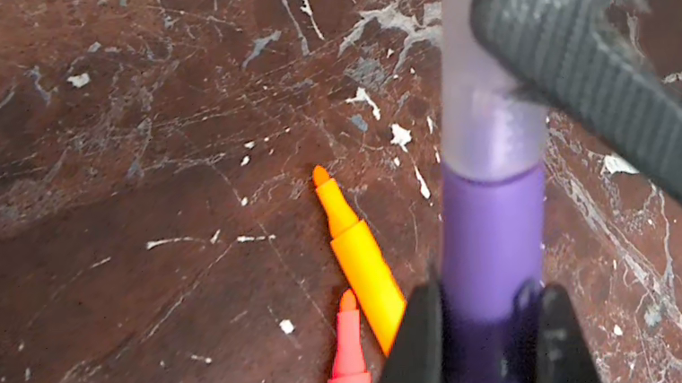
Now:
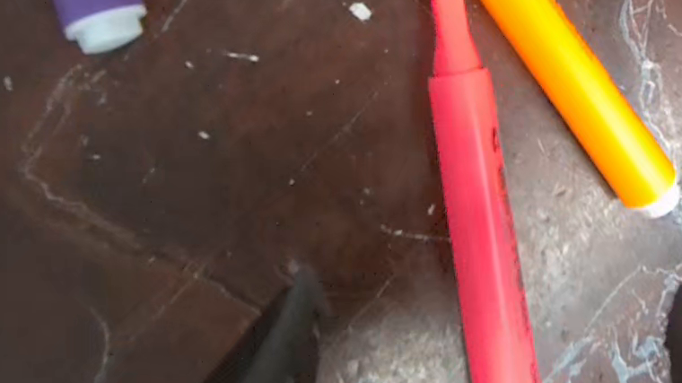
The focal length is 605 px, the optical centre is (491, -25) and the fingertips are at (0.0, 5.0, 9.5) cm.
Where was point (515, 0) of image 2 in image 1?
[391, 322]
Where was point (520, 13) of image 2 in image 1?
[394, 332]
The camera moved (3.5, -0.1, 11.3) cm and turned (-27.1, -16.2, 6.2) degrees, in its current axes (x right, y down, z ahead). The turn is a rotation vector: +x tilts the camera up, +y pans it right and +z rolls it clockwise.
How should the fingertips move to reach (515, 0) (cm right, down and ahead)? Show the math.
Match in image 1: (391, 322)
Lens distortion: small
Without the rotation = (391, 322) rotated by (27.1, 16.2, -6.2) degrees = (587, 2)
Parallax in x = 587 - 515 = 72 px
Pixels from centre = 587 - 491 = 96 px
Depth = (focal length * move right - pixels from centre * move ahead) / parallax = (605 * 3.5 - 96 * 11.3) / 72 = (2117.5 - 1084.8) / 72 = 1032.7 / 72 = 14.3 cm
Right of the camera = (x - centre x) * depth / focal length = (515 - 491) * 14.3 / 605 = 0.6 cm
Down from the camera = (y - centre y) * depth / focal length = (0 - (-25)) * 14.3 / 605 = 0.6 cm
Offset = (right, down, depth) - fingertips = (0.6, 0.6, 14.3) - (0.0, 5.0, 9.5) = (0.6, -4.4, 4.8) cm
Between the fingers? no
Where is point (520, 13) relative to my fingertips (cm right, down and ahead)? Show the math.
Match in image 1: (394, 332)
Lens distortion: small
Without the rotation = (394, 332) rotated by (27.1, 16.2, -6.2) degrees = (590, 9)
Parallax in x = 590 - 520 = 70 px
Pixels from centre = 590 - 491 = 99 px
Depth = (focal length * move right - pixels from centre * move ahead) / parallax = (605 * 3.5 - 99 * 11.3) / 70 = (2117.5 - 1118.7) / 70 = 998.8 / 70 = 14.3 cm
Right of the camera = (x - centre x) * depth / focal length = (520 - 491) * 14.3 / 605 = 0.7 cm
Down from the camera = (y - centre y) * depth / focal length = (13 - (-25)) * 14.3 / 605 = 0.9 cm
Offset = (right, down, depth) - fingertips = (0.7, 0.9, 14.3) - (0.0, 5.0, 9.5) = (0.7, -4.1, 4.8) cm
Between the fingers? no
